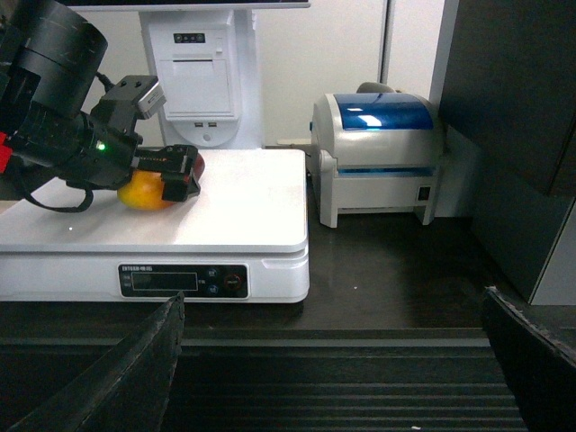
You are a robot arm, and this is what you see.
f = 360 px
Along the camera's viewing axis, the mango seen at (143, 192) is 383mm out.
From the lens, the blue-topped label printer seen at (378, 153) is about 498mm away.
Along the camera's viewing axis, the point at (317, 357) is 392mm out.
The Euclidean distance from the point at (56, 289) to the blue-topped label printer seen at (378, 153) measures 420mm.
